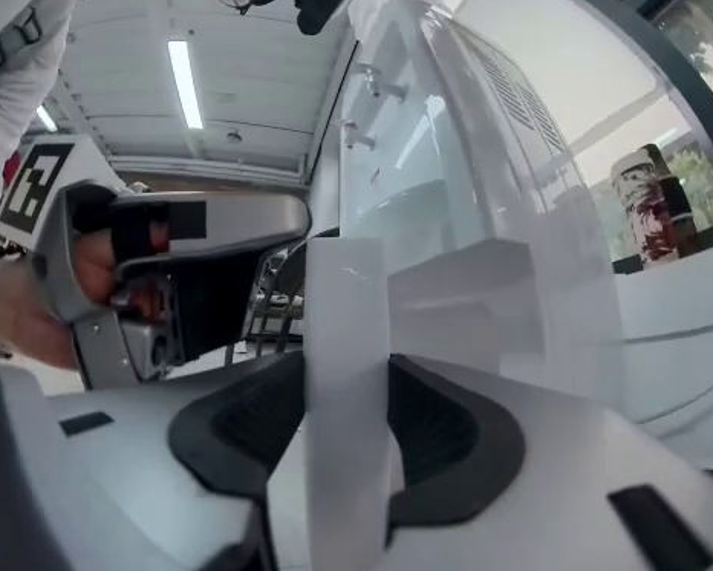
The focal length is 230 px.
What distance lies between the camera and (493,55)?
0.213m

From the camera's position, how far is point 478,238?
12.6 cm

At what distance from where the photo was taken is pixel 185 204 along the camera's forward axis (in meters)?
0.090

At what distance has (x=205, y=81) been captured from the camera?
1.710 metres

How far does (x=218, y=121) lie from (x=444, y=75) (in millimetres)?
3576

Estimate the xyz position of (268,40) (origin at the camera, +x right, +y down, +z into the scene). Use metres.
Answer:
(-0.863, -2.325, 1.383)

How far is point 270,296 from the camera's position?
57.3 centimetres

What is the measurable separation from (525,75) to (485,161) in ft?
1.281

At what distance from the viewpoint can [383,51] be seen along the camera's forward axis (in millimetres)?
235

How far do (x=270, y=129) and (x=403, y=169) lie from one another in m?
3.357

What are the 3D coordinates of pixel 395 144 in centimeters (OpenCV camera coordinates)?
(5.4, -18.7, 27.1)

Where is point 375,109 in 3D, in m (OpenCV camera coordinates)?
(0.035, -0.299, 0.325)

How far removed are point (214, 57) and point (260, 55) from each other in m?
0.520

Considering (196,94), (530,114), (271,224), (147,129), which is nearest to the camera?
(271,224)

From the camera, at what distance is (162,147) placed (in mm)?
2603

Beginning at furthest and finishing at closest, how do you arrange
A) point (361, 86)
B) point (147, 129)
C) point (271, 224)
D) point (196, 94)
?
point (147, 129), point (196, 94), point (361, 86), point (271, 224)

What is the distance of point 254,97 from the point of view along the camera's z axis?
206.4 cm

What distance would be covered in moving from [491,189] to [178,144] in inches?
170.65

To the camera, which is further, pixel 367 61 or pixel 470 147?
pixel 367 61

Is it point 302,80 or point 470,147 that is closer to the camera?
point 470,147

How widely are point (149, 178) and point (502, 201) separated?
467.0cm

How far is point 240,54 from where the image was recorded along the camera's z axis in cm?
147.6

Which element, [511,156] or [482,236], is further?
[511,156]
